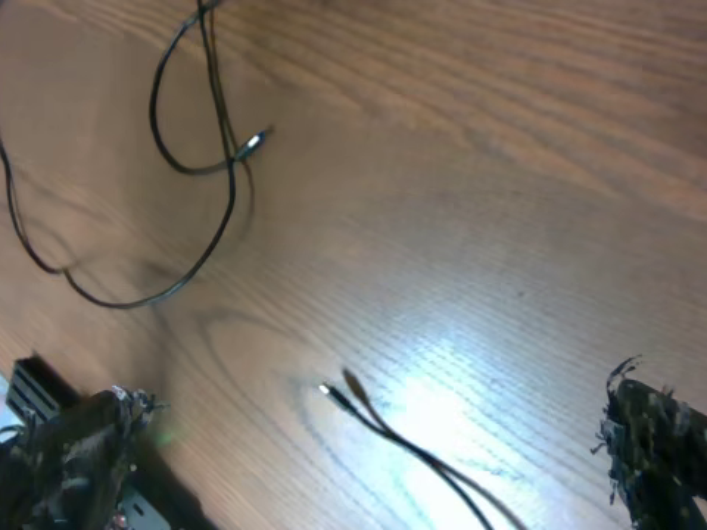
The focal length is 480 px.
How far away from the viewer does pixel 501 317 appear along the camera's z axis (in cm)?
30.4

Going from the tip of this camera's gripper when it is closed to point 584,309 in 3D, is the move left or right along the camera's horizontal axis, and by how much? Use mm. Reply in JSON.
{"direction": "right", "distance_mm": 136}

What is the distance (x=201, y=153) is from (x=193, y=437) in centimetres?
26.1

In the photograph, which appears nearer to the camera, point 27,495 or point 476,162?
point 27,495

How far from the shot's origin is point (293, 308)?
0.383 metres

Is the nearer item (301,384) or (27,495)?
(27,495)

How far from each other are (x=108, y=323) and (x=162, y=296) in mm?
91

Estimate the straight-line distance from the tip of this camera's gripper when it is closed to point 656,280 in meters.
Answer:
0.238

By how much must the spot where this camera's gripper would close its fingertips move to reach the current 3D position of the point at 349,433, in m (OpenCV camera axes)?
(-0.003, 0.092, 0.264)

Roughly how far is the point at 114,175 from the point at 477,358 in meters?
0.405

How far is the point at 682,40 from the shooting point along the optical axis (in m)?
0.254

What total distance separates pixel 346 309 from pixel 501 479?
0.154 meters

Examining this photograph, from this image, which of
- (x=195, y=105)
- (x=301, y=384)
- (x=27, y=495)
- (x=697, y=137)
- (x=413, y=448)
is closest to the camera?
(x=27, y=495)

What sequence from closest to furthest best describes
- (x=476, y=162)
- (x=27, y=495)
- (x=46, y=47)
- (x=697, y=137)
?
(x=27, y=495), (x=697, y=137), (x=476, y=162), (x=46, y=47)

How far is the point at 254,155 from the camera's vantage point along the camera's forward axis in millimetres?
400

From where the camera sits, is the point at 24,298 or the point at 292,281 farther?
the point at 24,298

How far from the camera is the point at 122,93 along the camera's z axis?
0.483 m

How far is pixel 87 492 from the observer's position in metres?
0.084

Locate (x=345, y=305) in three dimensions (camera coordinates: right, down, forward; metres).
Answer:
(-0.006, 0.030, 0.359)

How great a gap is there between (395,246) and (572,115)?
0.138 m

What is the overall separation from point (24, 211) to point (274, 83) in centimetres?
39.6

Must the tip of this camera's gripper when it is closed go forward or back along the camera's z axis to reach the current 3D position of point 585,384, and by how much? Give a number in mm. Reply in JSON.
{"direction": "forward", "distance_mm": 185}

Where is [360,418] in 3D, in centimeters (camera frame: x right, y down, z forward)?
(0.5, 11.4, 35.4)

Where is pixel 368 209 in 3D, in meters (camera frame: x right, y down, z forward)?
(0.011, -0.040, 0.348)

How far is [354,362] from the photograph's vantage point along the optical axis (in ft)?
1.170

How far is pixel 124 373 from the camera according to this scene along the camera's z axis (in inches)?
19.26

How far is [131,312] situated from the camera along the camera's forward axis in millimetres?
481
